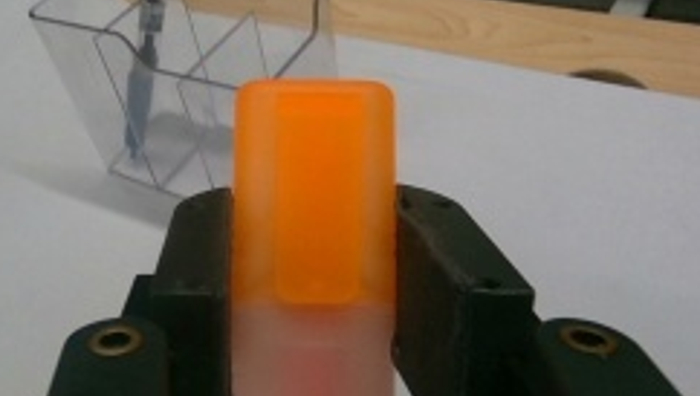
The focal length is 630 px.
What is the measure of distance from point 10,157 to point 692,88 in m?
0.396

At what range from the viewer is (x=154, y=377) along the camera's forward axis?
61 millimetres

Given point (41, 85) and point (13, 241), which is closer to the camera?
point (13, 241)

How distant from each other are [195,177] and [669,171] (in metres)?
0.218

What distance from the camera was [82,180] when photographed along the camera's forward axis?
1.104ft

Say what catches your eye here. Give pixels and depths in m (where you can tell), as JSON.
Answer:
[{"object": "orange-capped highlighter", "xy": [310, 218], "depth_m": 0.090}, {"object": "clear organizer", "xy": [203, 76]}]

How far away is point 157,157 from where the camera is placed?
0.302 metres

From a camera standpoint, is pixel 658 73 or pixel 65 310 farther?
pixel 658 73

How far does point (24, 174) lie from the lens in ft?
1.130

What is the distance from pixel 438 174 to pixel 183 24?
145 mm

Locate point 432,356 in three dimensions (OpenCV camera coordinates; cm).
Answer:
(1.0, 2.0, 8.1)

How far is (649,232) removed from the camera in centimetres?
28.3

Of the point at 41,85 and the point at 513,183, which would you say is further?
the point at 41,85

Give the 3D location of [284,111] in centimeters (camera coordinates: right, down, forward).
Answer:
(-1.0, -1.3, 9.3)

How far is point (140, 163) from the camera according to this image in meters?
0.316

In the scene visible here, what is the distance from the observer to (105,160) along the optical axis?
1.097 feet

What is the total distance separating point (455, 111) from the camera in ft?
1.149
